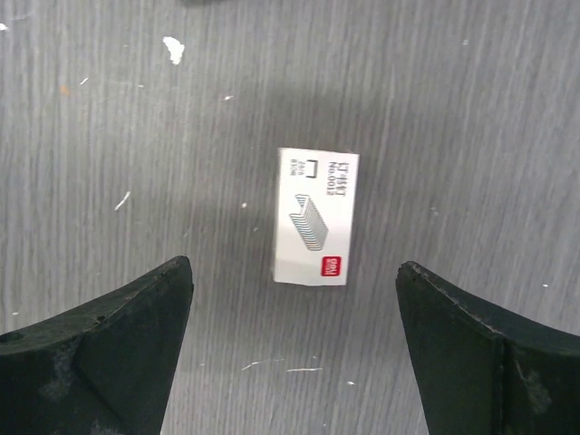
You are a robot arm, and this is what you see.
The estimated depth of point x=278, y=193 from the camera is 6.7 inches.
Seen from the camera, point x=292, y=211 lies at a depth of 6.1 inches.
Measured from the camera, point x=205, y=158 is 6.5 inches away.
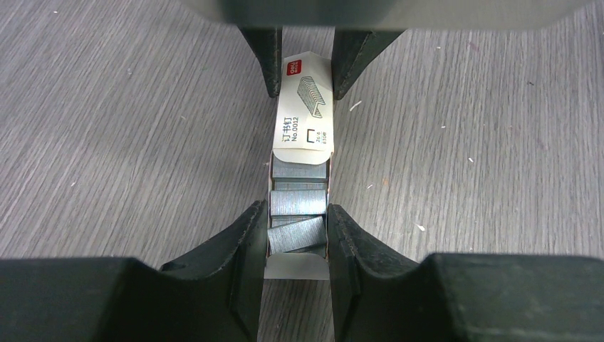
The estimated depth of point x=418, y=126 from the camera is 6.9 inches.
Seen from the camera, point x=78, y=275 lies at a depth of 1.3 inches.
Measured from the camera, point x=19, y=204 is 6.1 inches away.
